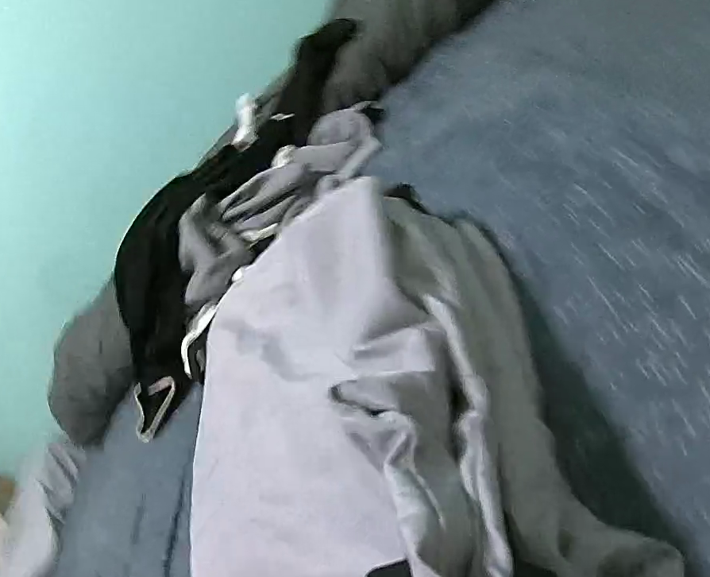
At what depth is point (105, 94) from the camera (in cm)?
105.3

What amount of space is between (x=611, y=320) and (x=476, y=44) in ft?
1.96

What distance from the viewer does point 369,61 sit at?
0.77 m

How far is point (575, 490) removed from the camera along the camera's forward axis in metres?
0.14

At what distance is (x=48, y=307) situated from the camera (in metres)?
1.31

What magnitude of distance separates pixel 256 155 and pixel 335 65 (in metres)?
0.20

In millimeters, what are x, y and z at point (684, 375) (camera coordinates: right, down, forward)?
(105, 24, 129)

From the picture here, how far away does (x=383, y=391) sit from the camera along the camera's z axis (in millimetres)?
129

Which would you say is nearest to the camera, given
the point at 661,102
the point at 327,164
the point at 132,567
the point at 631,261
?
the point at 631,261

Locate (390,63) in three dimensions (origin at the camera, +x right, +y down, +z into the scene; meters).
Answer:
(0.041, -0.386, 0.773)

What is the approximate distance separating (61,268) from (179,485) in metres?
1.08

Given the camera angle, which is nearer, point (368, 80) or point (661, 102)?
point (661, 102)

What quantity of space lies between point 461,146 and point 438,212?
97 mm

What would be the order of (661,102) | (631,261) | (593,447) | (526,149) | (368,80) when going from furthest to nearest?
1. (368,80)
2. (526,149)
3. (661,102)
4. (631,261)
5. (593,447)

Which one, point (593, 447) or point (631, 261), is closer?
point (593, 447)

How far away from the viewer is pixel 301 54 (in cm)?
81.2

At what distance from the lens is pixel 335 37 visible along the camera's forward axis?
2.578 ft

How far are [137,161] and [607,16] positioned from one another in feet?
3.59

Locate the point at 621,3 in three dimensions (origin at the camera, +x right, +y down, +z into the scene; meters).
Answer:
(0.230, -0.298, 0.369)

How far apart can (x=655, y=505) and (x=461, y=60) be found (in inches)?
25.89

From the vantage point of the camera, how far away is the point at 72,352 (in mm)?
1079

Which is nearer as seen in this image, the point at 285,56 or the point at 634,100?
the point at 634,100

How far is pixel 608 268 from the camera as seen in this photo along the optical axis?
0.19 metres
